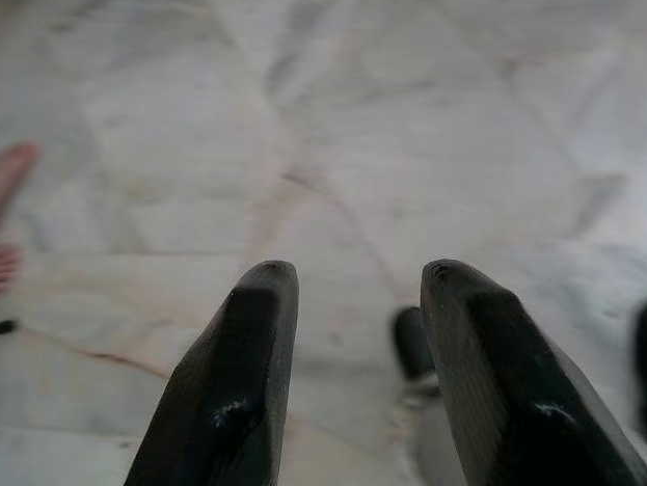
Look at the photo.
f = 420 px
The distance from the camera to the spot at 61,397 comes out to 81.1 centimetres.
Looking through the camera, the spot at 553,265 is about 60.9 centimetres away.
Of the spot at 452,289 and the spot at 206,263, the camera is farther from the spot at 206,263.
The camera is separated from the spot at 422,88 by 77.9 centimetres.
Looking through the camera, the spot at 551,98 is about 76.4 centimetres away.
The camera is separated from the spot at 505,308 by 6.9 centimetres.
